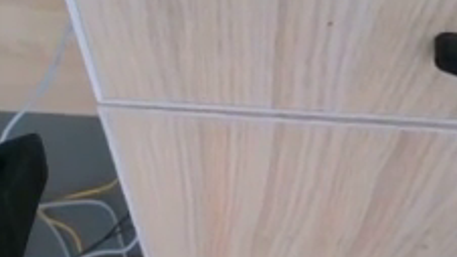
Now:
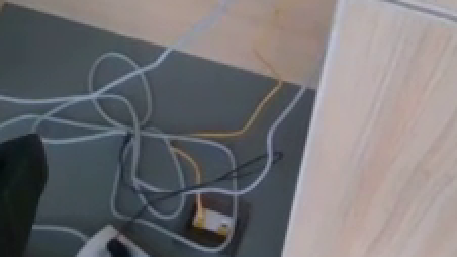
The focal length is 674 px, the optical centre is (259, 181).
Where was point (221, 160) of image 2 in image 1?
[101, 219]
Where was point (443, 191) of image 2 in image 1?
[291, 249]
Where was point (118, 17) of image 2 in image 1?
out of view
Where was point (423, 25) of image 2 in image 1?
[197, 121]
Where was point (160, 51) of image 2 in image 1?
[11, 117]
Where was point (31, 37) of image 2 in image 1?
out of view
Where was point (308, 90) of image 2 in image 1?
hidden
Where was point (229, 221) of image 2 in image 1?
out of view
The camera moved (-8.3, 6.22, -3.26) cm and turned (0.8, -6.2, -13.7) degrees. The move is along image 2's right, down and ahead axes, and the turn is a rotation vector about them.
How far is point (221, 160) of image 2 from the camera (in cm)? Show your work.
Same point in image 1: (101, 219)
Lens distortion: small
Without the rotation = (101, 219) rotated by (-0.8, 6.2, 13.7) degrees = (170, 198)
Shift in x = 170 - 221 = -51 px
Pixels from centre = 170 - 259 = -89 px
Depth = (focal length * move right - pixels from centre * move ahead) / shift = (674 * (-8.3) - (-89) * (-3.26)) / (-51) = (-5594.2 - 290.14) / (-51) = -5884.34 / (-51) = 115.4 cm
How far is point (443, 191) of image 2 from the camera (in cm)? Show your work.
Same point in image 1: (291, 249)
Lens distortion: small
Without the rotation = (291, 249) rotated by (-0.8, 6.2, 13.7) degrees = (346, 274)
Shift in x = 346 - 443 = -97 px
Pixels from centre = 346 - 259 = 87 px
Depth = (focal length * move right - pixels from centre * move ahead) / shift = (674 * (-8.3) - 87 * (-3.26)) / (-97) = (-5594.2 - (-283.62)) / (-97) = -5310.58 / (-97) = 54.7 cm
